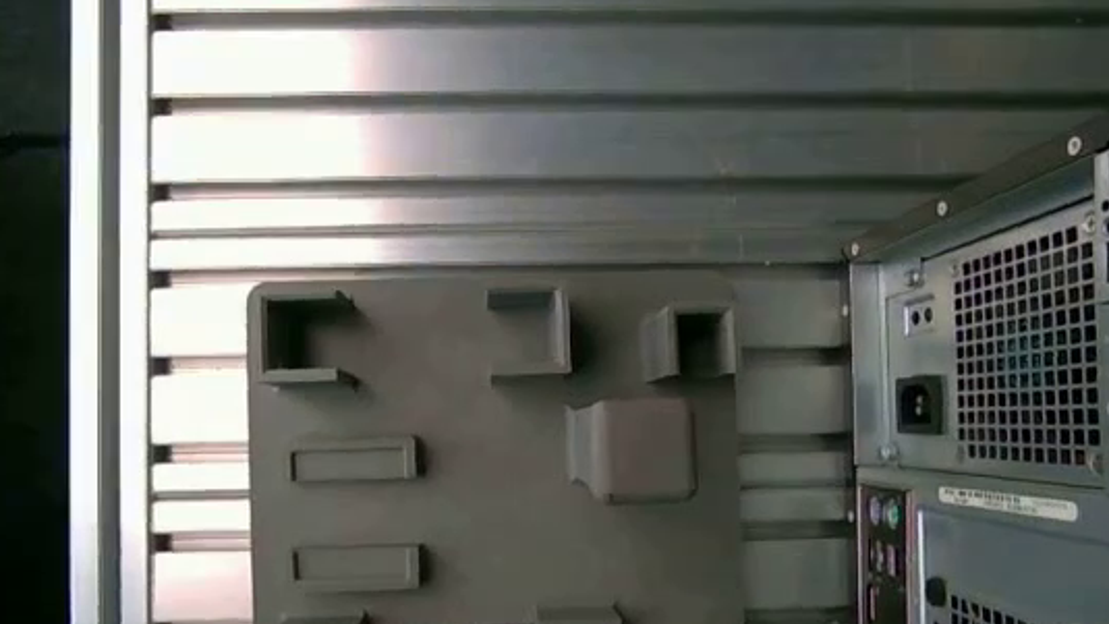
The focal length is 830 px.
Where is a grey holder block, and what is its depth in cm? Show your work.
Location: (631, 446)
Opposite edges: (628, 401), (633, 502)
Size in pixels = √((633 − 628)² + (502 − 401)²) = 101 px
True size ≈ 2.8 cm
Depth = focal length × true size / size in pixels = 830 × 2.8 / 101 = 23.0 cm
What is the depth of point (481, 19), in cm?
37.9
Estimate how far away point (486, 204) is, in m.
0.38
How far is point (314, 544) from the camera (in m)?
0.36
